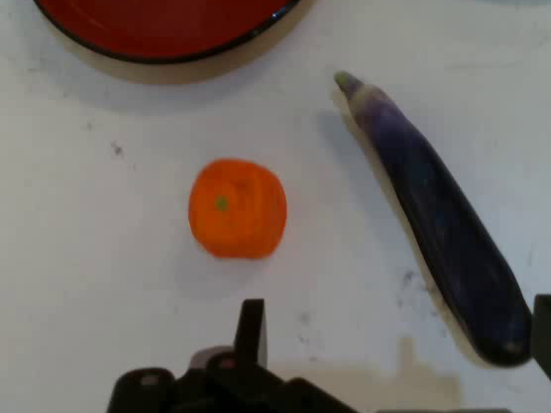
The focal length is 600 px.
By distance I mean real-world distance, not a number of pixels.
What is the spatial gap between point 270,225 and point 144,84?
0.161m

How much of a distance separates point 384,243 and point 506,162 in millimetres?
93

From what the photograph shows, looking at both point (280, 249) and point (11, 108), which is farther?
point (11, 108)

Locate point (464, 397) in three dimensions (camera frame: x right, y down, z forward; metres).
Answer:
(0.113, 0.115, 0.360)

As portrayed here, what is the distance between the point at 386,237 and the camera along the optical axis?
38.9cm

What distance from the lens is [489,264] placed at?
346 mm

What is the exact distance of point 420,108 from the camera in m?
0.401

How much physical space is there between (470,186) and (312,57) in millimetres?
141

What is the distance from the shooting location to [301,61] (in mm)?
426

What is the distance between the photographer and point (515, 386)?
1.166 feet

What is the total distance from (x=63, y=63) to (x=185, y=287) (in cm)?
20.0

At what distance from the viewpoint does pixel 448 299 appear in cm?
35.8

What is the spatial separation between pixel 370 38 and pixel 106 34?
190 millimetres

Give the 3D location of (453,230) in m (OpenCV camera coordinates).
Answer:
(0.105, 0.014, 0.354)

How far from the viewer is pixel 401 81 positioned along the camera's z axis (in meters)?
0.408

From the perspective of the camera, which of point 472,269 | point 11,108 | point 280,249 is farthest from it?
point 11,108

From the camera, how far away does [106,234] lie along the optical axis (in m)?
0.430

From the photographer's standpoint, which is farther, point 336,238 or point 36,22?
point 36,22

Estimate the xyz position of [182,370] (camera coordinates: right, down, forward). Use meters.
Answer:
(-0.061, 0.109, 0.398)

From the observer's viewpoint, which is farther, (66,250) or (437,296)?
(66,250)

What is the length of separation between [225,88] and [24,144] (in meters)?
0.159

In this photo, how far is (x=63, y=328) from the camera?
16.60 inches

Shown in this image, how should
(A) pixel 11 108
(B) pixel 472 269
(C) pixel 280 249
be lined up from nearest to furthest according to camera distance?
(B) pixel 472 269, (C) pixel 280 249, (A) pixel 11 108
